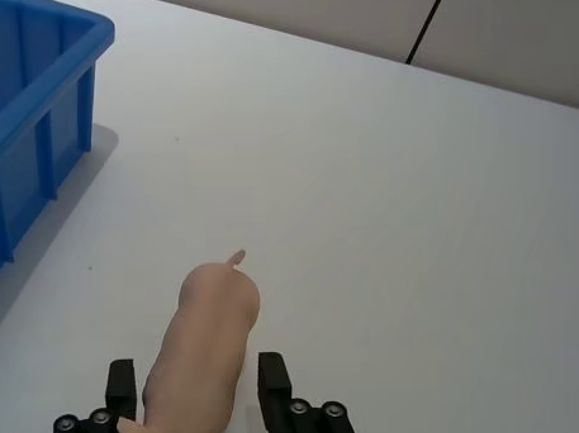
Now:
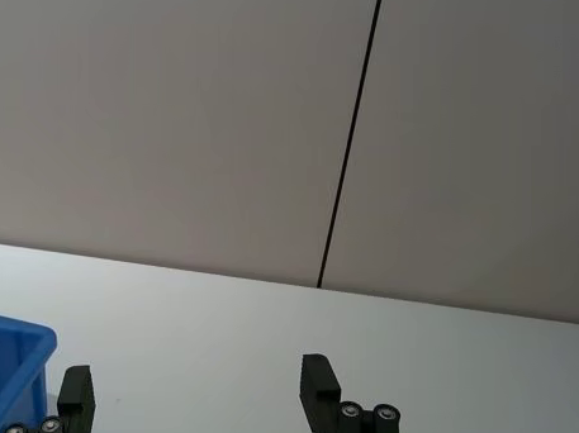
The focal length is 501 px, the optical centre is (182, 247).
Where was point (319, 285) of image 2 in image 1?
[410, 60]
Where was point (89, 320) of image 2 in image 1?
[136, 55]
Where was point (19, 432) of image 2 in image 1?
on the gripper
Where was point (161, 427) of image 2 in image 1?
[229, 171]
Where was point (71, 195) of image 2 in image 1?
out of view
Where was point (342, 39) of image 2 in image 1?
out of view
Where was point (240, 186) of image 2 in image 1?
out of view
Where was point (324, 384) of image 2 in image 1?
on the gripper
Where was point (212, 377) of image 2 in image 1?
[287, 130]
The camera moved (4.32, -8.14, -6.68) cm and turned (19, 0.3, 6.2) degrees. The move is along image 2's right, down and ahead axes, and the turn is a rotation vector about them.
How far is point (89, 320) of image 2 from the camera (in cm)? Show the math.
Same point in image 1: (136, 55)
Lens distortion: small
Corrected for the turn = (136, 55) rotated by (-19, -0.3, -6.2) degrees = (126, 235)
Shift in y = 235 - 320 = -85 px
Pixels from centre = 235 - 247 = -12 px
Depth = (focal length * move down - pixels from centre * move ahead) / shift = (501 * (-8.14) - (-12) * (-6.68)) / (-85) = (-4078.14 - 80.16) / (-85) = -4158.3 / (-85) = 48.9 cm
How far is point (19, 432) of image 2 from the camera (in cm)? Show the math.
Same point in image 1: it moves with the camera, so can't triangulate
Depth ≈ 13.8 cm
